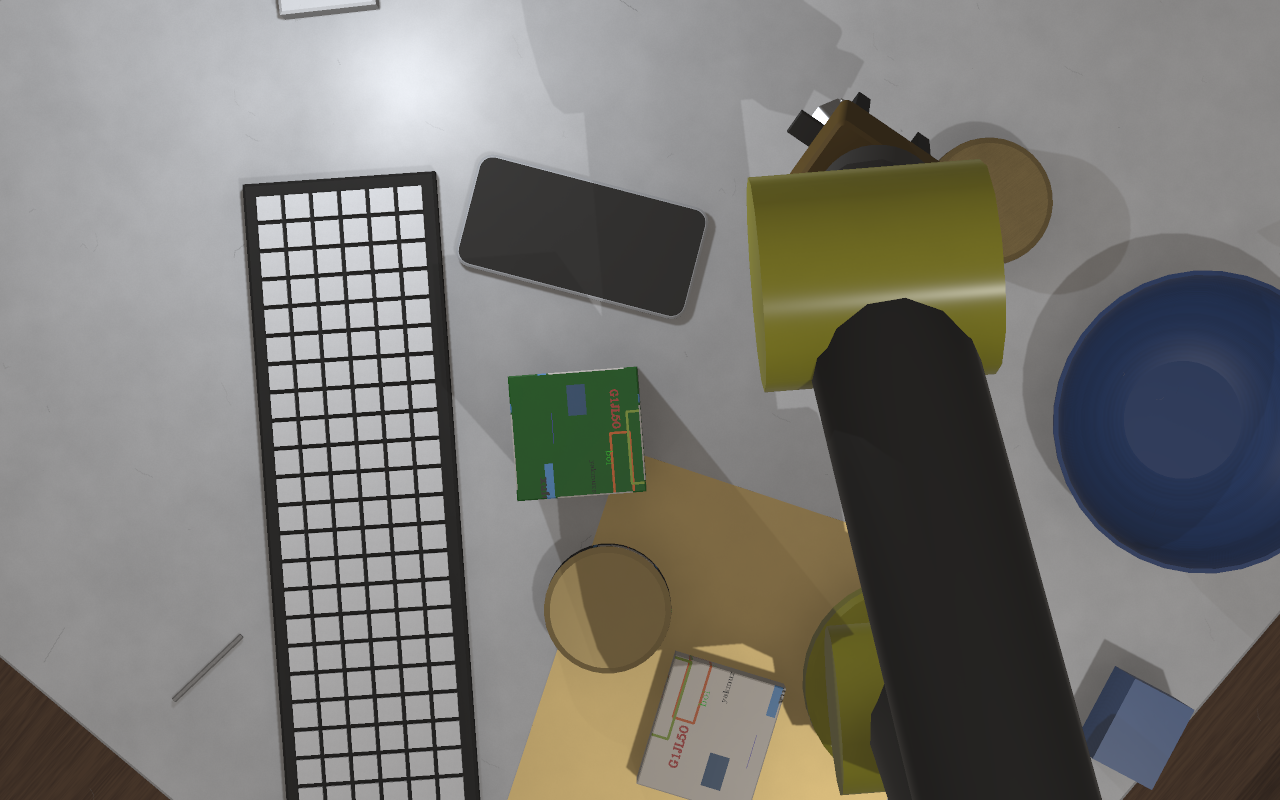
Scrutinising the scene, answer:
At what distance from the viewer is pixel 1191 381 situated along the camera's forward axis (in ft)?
5.256

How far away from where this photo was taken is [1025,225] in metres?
1.570

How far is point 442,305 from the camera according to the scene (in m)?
1.593

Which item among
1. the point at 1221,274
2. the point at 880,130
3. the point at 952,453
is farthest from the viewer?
the point at 1221,274

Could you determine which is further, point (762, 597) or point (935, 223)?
point (762, 597)

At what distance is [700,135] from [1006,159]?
0.676ft

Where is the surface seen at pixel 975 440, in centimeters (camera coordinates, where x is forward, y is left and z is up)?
(110.7, -15.7, -1.9)

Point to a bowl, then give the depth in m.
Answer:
(1178, 422), 1.603 m

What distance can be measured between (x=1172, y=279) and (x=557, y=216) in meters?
0.409

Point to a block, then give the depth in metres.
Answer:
[1134, 727], 1.543 metres

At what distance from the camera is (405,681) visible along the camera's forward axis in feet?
5.225

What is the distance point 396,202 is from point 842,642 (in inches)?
16.64

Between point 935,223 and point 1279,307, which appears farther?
point 1279,307

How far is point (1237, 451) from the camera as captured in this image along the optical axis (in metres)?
1.602

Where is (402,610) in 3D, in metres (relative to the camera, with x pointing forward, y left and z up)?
(1.595, 0.160, -0.142)

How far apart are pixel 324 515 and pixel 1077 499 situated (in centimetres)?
50.0

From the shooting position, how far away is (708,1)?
1603 mm

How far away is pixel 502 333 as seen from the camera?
5.270 ft

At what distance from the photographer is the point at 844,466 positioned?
112.4 cm
